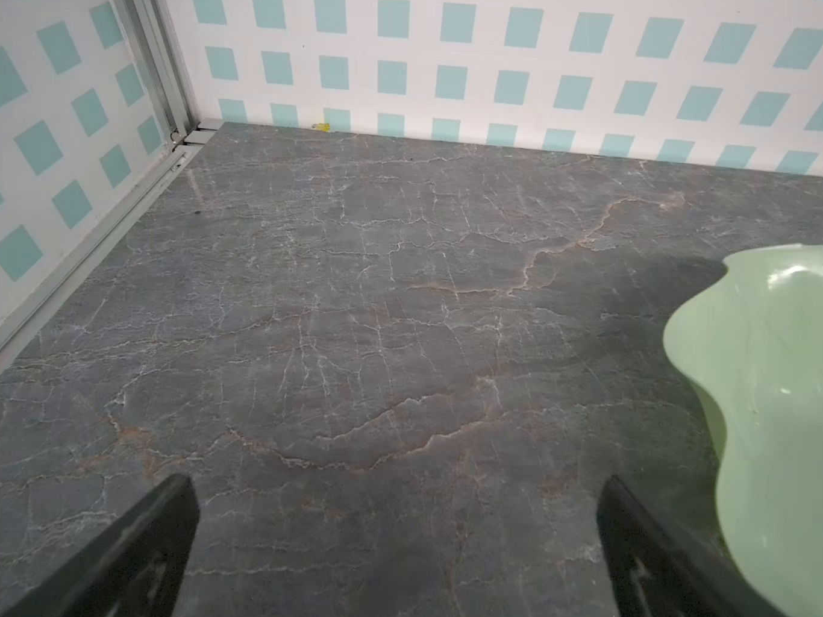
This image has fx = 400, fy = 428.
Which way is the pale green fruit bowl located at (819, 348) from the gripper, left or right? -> right
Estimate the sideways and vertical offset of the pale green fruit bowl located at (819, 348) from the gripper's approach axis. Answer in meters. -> 0.220 m right, then 0.039 m down
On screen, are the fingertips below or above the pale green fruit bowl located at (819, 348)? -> below
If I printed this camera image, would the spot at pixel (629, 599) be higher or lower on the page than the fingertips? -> lower
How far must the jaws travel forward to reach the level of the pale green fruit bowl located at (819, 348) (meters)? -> 0.104 m
